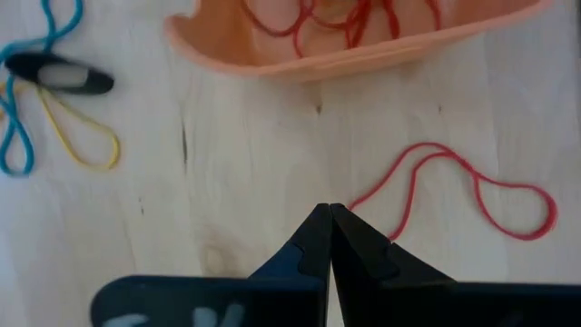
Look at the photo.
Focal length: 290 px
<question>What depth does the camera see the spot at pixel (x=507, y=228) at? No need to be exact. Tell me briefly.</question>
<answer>169 mm, roughly.</answer>
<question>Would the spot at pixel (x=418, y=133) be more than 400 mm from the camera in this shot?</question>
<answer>No.</answer>
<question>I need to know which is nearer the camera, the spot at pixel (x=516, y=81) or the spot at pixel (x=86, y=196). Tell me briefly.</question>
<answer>The spot at pixel (x=516, y=81), by the look of it.</answer>
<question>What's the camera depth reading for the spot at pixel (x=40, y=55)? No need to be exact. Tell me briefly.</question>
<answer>Somewhere near 180 mm.</answer>
